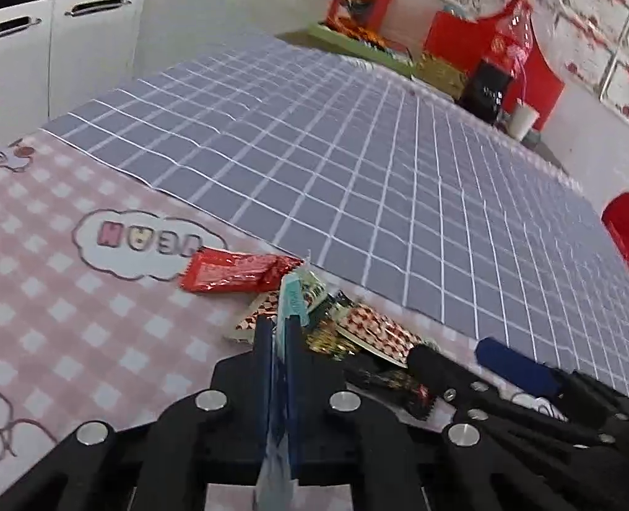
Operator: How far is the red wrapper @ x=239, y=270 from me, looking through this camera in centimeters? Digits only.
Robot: 21.6
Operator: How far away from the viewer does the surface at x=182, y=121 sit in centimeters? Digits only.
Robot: 33.5
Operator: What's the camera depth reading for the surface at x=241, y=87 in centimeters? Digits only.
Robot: 44.1
